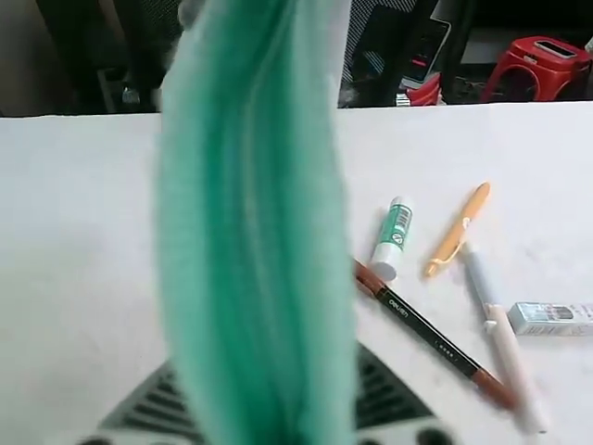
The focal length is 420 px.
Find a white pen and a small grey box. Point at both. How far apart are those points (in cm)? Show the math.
White pen: pixel (505, 357), depth ≈ 26.0 cm
Small grey box: pixel (551, 317), depth ≈ 27.6 cm
Gap in the image plane ≈ 4.4 cm
Depth gap = 27.6 - 26.0 = 1.6 cm
Straight-line distance = sqrt(gap in the image plane^2 + depth gap^2) = sqrt(4.4^2 + 1.6^2) = 4.7 cm
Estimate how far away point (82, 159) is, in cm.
37.0
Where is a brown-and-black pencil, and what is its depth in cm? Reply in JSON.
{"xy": [431, 339], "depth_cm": 26.3}
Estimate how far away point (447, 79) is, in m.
1.971
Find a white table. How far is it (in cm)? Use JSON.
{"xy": [83, 241], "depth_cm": 30.4}
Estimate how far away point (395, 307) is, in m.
0.278
